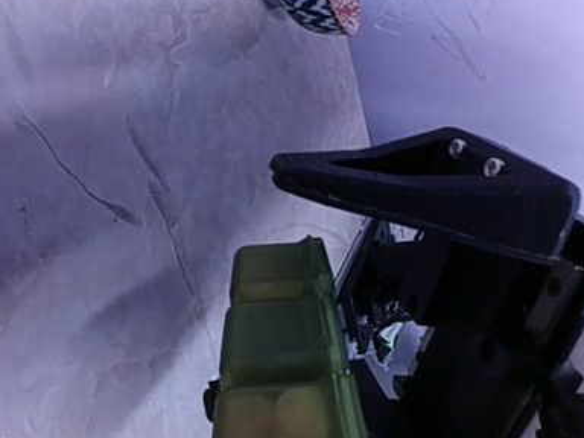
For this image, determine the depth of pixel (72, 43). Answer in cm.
18.8 centimetres
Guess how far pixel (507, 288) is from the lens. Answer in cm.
16.0 centimetres
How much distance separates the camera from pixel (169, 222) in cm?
24.0 centimetres
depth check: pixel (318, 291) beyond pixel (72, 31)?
nope
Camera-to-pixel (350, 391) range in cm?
8.5 centimetres
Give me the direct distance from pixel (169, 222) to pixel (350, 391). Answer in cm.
17.1 centimetres
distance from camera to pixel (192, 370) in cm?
24.3 centimetres
